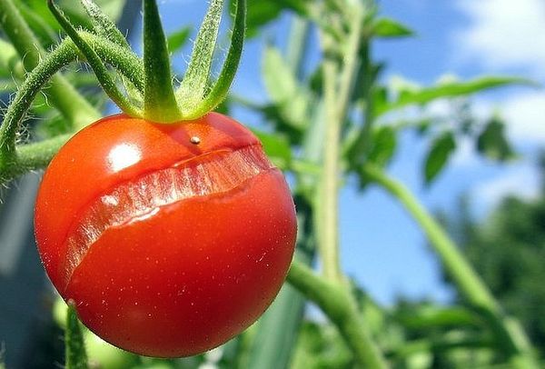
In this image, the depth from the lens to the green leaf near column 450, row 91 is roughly 60.7 cm.
